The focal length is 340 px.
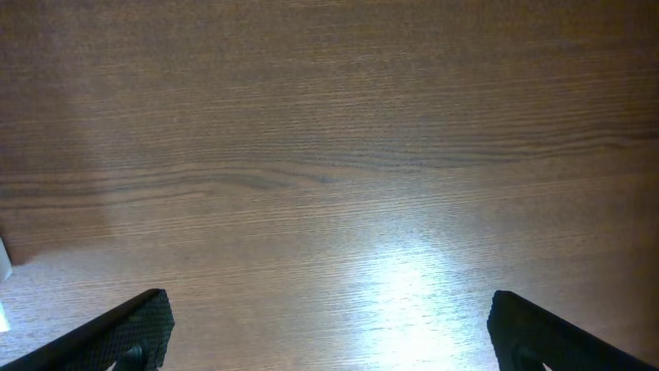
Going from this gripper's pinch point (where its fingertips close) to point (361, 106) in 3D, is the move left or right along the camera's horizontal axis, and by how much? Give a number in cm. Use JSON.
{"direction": "right", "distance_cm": 2.9}

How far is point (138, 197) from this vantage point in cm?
27.1

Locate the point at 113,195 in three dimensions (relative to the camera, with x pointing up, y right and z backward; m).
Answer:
(-0.009, -0.172, -0.268)

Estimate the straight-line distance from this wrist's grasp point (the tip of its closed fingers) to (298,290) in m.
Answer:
0.222

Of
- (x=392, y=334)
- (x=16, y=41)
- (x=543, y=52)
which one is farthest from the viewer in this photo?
(x=392, y=334)

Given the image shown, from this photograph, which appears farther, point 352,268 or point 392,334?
point 392,334

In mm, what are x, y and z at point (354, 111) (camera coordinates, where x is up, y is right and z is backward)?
(59, 23, -271)

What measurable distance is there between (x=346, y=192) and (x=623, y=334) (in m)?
0.349

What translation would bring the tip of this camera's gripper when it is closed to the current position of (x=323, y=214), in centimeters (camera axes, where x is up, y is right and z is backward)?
(0.8, -0.2, -19.6)

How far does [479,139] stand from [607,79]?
0.122 metres

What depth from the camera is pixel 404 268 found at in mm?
312

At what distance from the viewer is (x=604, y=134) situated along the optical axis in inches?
11.75

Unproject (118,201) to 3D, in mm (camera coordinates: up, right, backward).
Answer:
(-14, -169, -270)

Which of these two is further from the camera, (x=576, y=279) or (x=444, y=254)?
(x=576, y=279)

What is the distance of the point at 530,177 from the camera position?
30.2 centimetres

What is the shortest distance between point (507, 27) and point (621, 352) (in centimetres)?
27.5

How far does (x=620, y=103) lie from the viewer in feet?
0.960

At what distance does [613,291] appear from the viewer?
1.126ft

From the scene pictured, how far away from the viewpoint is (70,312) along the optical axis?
29.0 centimetres

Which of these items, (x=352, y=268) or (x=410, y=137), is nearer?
(x=410, y=137)

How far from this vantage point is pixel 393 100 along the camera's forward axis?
272mm

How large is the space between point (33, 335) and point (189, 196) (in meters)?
0.191

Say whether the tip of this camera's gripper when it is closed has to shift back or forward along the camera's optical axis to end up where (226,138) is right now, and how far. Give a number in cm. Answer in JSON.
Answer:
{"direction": "forward", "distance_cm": 17.1}

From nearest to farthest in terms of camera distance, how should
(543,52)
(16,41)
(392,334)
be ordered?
(16,41)
(543,52)
(392,334)

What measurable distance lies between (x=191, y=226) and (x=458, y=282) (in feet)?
0.829

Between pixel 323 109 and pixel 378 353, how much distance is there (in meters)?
0.245

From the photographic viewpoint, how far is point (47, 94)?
0.245 metres
